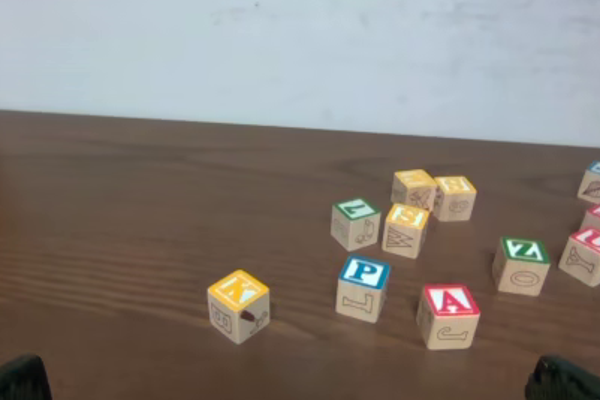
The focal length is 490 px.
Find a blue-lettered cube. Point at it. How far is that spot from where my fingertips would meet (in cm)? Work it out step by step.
Where the fingertips would meet: pixel (280, 384), depth: about 9.5 cm
Blue-lettered cube: pixel (362, 279), depth: about 32.6 cm
Forward = object depth - fingertip depth = 32.6 - 9.5 = 23.1 cm
Right of the fingertips: about 5.3 cm
Down from the fingertips: about 1.1 cm
Distance = sqrt(forward^2 + right^2 + down^2) = sqrt(23.1^2 + 5.3^2 + 1.1^2) = 23.7 cm
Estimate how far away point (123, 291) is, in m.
0.359
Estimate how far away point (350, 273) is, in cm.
33.1
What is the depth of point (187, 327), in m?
0.329
